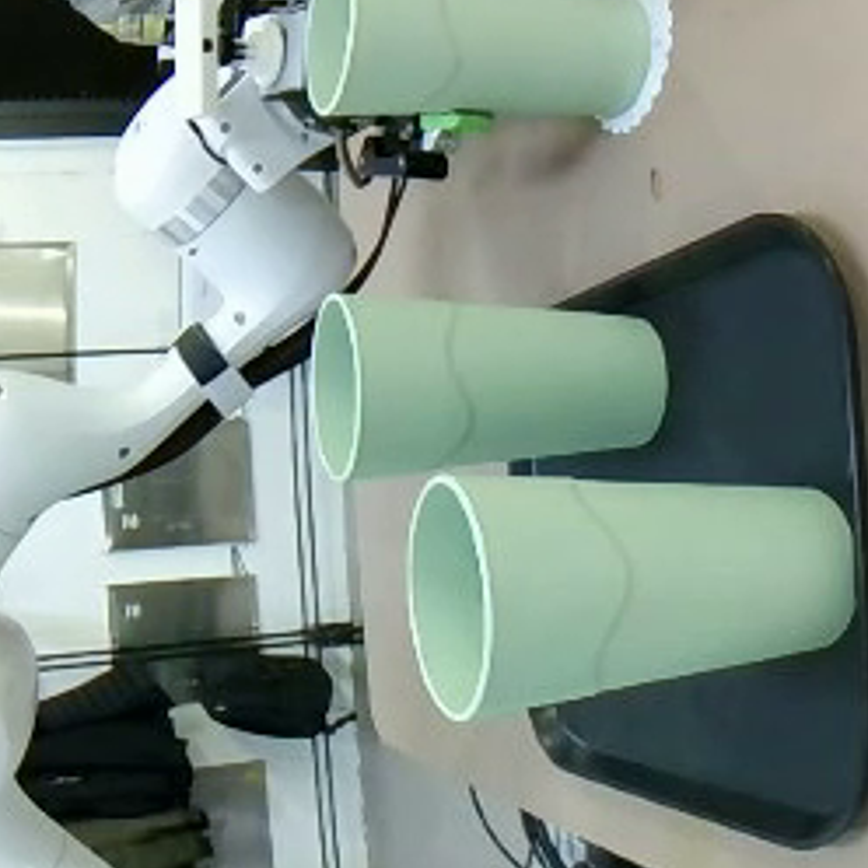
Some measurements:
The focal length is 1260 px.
The object referred to as the cup at <551, 586> is roughly 7 in long.
The cup at <551, 586> measures 3 in across.
Seen from the camera, the cup at <551, 586> lies at a depth of 16 in.
